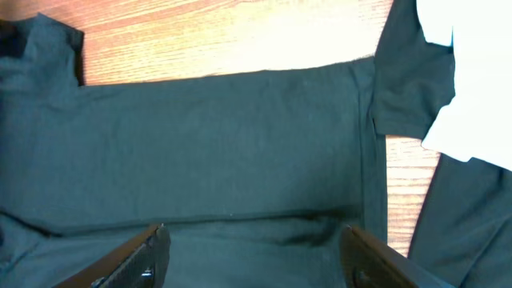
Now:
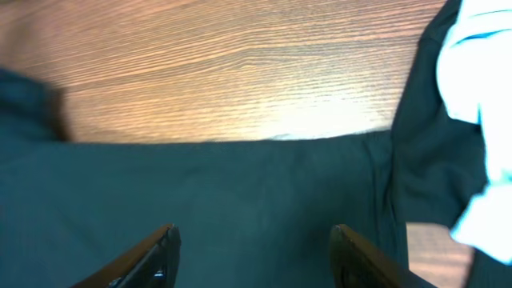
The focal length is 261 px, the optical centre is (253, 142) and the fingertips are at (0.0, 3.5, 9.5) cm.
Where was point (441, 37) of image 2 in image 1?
out of view
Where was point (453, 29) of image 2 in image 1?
out of view
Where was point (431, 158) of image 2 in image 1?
[408, 77]
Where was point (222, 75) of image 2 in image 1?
[219, 13]
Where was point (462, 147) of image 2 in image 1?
[435, 65]
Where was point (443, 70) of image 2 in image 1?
out of view
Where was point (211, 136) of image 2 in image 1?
[210, 71]
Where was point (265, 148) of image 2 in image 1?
[262, 78]
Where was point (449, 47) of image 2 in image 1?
out of view
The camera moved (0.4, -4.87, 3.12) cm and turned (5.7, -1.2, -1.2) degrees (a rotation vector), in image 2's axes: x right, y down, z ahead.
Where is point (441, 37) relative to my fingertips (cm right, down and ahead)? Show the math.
In image 1: out of view, so can't triangulate
Estimated depth ≈ 23.4 cm
Right of the camera ≈ 17.1 cm
Down from the camera ≈ -9.6 cm
From the fingertips = (right, down, depth) - fingertips = (17.1, -9.6, 23.4) - (0.0, 3.5, 9.5) = (17.1, -13.1, 13.9) cm
Between the fingers? no
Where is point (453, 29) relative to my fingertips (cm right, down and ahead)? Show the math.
In image 1: out of view, so can't triangulate
Estimated depth ≈ 22.8 cm
Right of the camera ≈ 17.7 cm
Down from the camera ≈ -10.1 cm
From the fingertips = (right, down, depth) - fingertips = (17.7, -10.1, 22.8) - (0.0, 3.5, 9.5) = (17.7, -13.6, 13.3) cm
Between the fingers? no
